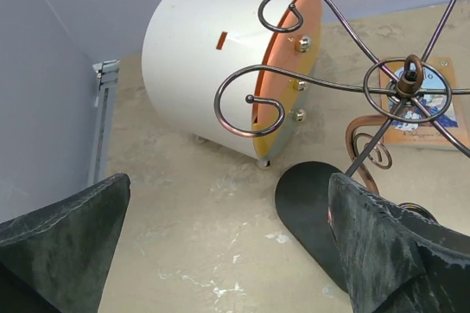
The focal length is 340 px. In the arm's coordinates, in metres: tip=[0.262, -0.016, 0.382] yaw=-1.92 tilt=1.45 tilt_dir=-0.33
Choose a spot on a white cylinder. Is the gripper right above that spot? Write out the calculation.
White cylinder: pixel (205, 35)
Where the gripper would land: (271, 302)
Gap right in the picture ≈ -0.053 m
Gap up in the picture ≈ 0.249 m
Picture right, in the arm's axes = (cos(yaw), sin(yaw)) = (cos(-1.92), sin(-1.92)) = (-0.342, -0.940)
Picture up, in the arm's axes = (-sin(yaw), cos(yaw)) = (0.940, -0.342)
Move = gap right * picture right + gap up * picture up = -0.053 * (-0.342, -0.940) + 0.249 * (0.940, -0.342) = (0.252, -0.035) m
Target = tip + move = (0.262, -0.016) + (0.252, -0.035) = (0.514, -0.051) m
Distance to move = sqrt(0.252^2 + (-0.035)^2) = 0.254 m
Lined up (within 0.02 m)? 0.254 >= 0.02, so no
